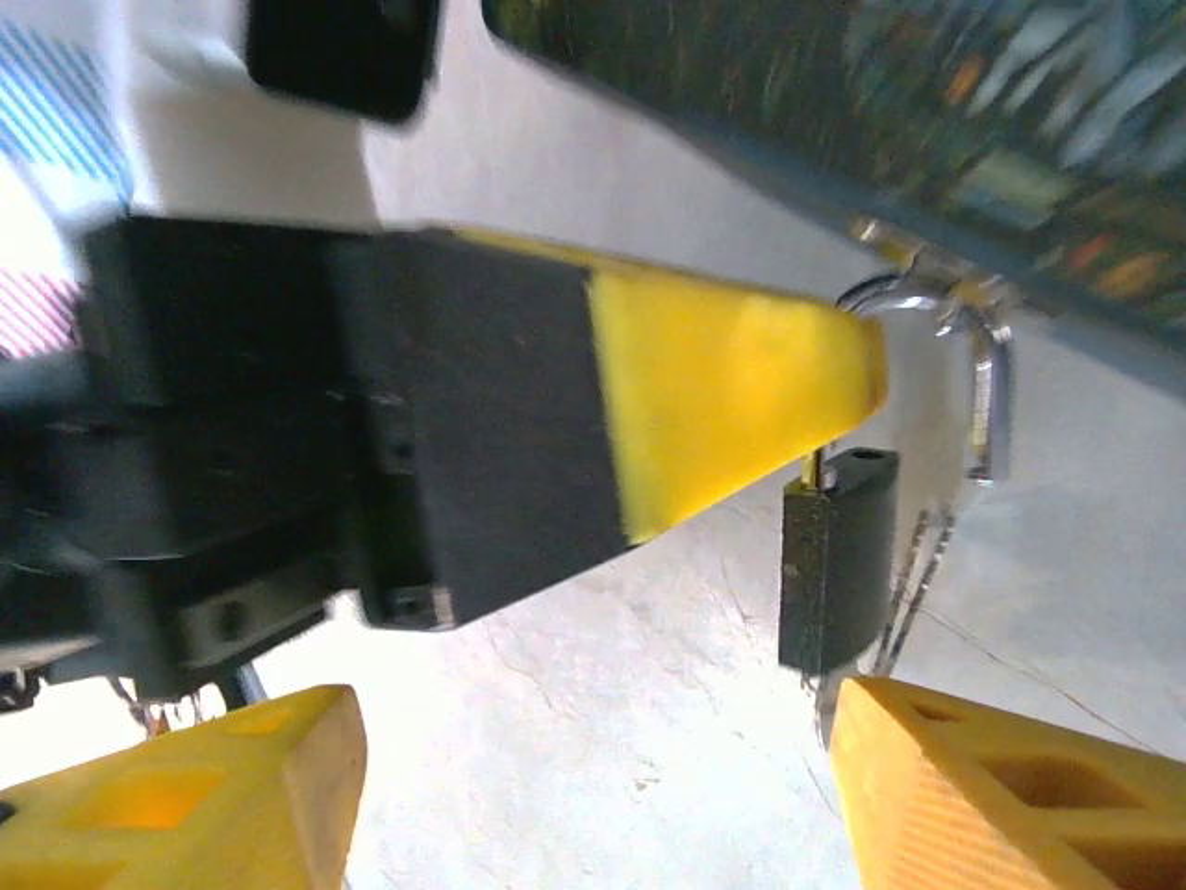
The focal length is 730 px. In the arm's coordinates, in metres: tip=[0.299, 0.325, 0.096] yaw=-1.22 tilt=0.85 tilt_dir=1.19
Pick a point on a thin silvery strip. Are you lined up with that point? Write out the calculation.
Thin silvery strip: pixel (918, 579)
Where the gripper would land, going straight down: (851, 624)
Error right in the image ≈ 0.015 m
Error up in the image ≈ 0.011 m
Image right, in the arm's axes = (cos(yaw), sin(yaw)) = (cos(-1.22), sin(-1.22)) = (0.344, -0.939)
Image up, in the arm's axes = (-sin(yaw), cos(yaw)) = (0.939, 0.344)
Move = error right * image right + error up * image up = 0.015 * (0.344, -0.939) + 0.011 * (0.939, 0.344) = (0.015, -0.010) m
Goal = tip + move = (0.299, 0.325) + (0.015, -0.010) = (0.314, 0.315) m
Distance to move = sqrt(0.015^2 + (-0.010)^2) = 0.018 m
Lined up (within 0.02 m)? 0.018 < 0.02, so yes
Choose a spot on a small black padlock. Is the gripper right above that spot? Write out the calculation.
Small black padlock: pixel (834, 557)
Where the gripper would land, going straight down: (851, 624)
Error right in the image ≈ 0.019 m (as if seen from straight overhead; perspective puts the point's pixel left of the landing spot)
Error up in the image ≈ 0.019 m
Image right, in the arm's axes = (cos(yaw), sin(yaw)) = (cos(-1.22), sin(-1.22)) = (0.344, -0.939)
Image up, in the arm's axes = (-sin(yaw), cos(yaw)) = (0.939, 0.344)
Move = error right * image right + error up * image up = 0.019 * (0.344, -0.939) + 0.019 * (0.939, 0.344) = (0.024, -0.011) m
Goal = tip + move = (0.299, 0.325) + (0.024, -0.011) = (0.323, 0.314) m
Distance to move = sqrt(0.024^2 + (-0.011)^2) = 0.026 m
Lined up (within 0.02 m)? 0.026 >= 0.02, so no
